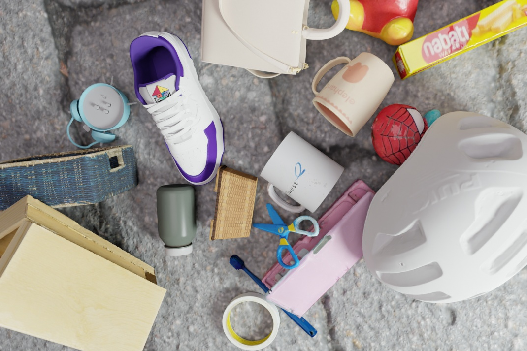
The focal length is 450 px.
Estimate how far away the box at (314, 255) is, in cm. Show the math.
Edges: (374, 193), (269, 301)
Real size ≈ 23.1 cm
Size in pixels = √((374 − 269)² + (301 − 193)²) = 151 px
Distance from the camera = focal length × real size ÷ size in pixels = 450 × 23.1 ÷ 151 = 68.8 cm
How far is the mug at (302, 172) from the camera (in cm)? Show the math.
Edges: (270, 157), (326, 197)
Real size ≈ 10.5 cm
Size in pixels = √((326 − 270)² + (197 − 157)²) = 69 px
Distance from the camera = focal length × real size ÷ size in pixels = 450 × 10.5 ÷ 69 = 68.5 cm
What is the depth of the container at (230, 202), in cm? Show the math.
Edges: (225, 165), (215, 240)
Real size ≈ 11.8 cm
Size in pixels = √((225 − 215)² + (240 − 165)²) = 76 px
Distance from the camera = focal length × real size ÷ size in pixels = 450 × 11.8 ÷ 76 = 69.9 cm
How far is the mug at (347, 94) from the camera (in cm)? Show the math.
Edges: (377, 56), (327, 120)
Real size ≈ 12.0 cm
Size in pixels = √((377 − 327)² + (120 − 56)²) = 81 px
Distance from the camera = focal length × real size ÷ size in pixels = 450 × 12.0 ÷ 81 = 66.7 cm
